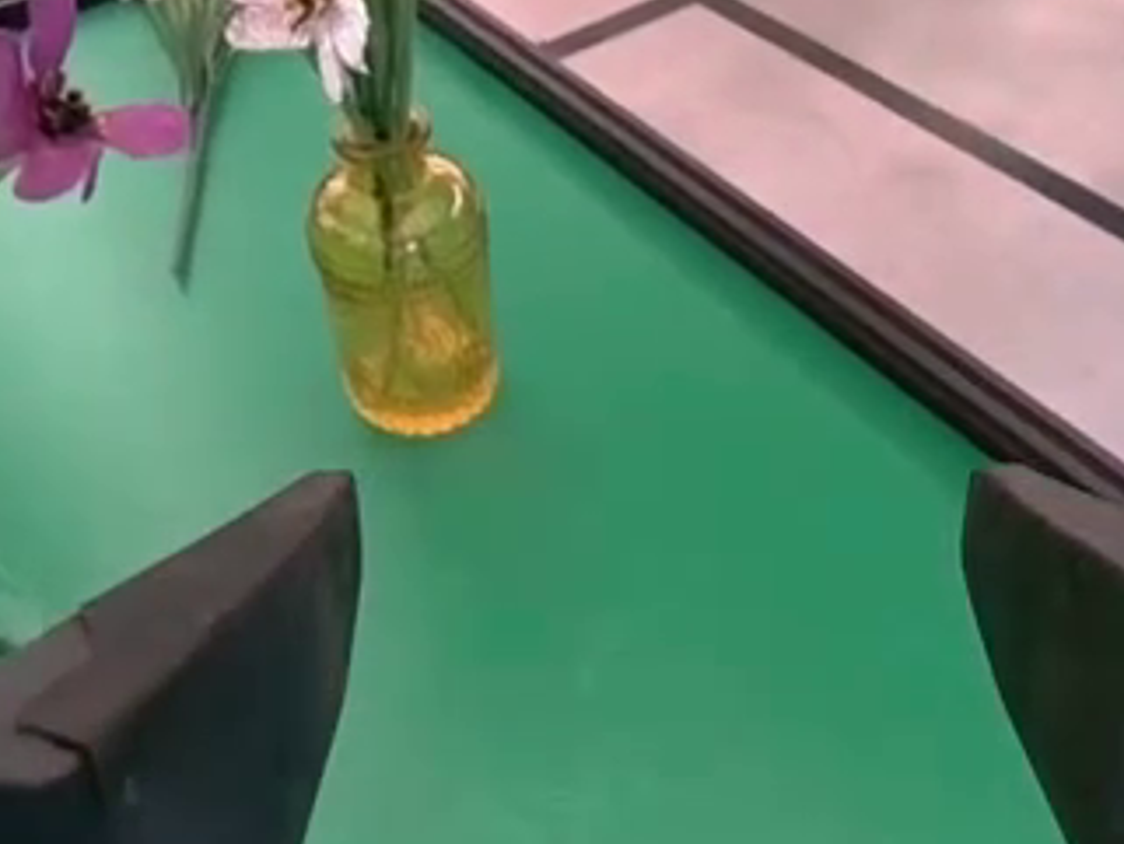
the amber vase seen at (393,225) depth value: 15.6 in.
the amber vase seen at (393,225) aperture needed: 2.4 in.
